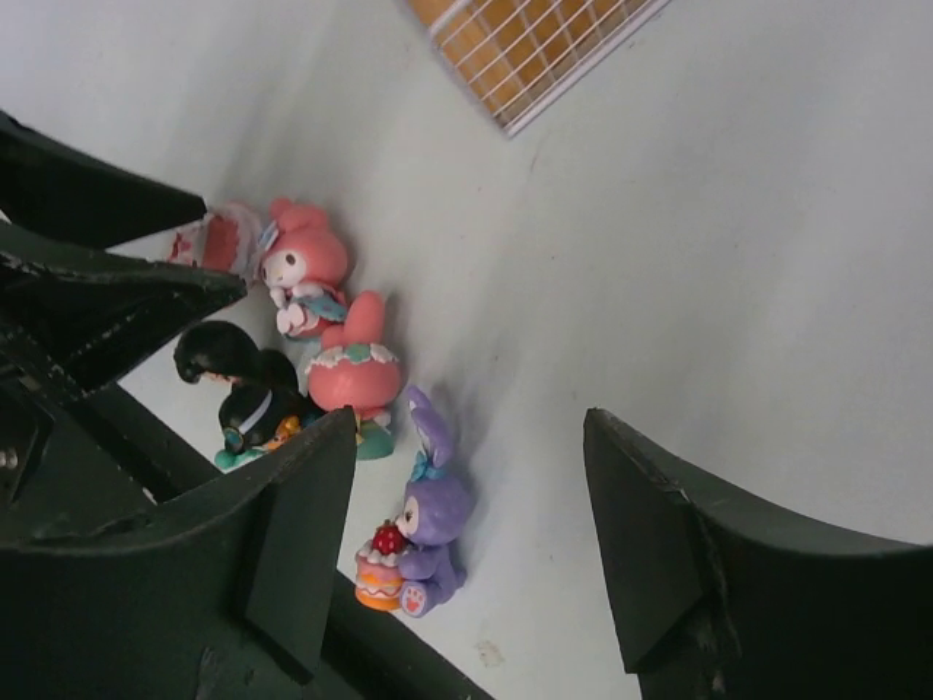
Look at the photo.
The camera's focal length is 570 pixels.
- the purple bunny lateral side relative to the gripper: left
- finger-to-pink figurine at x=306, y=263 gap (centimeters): 15
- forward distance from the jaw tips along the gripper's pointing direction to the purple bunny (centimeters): 2
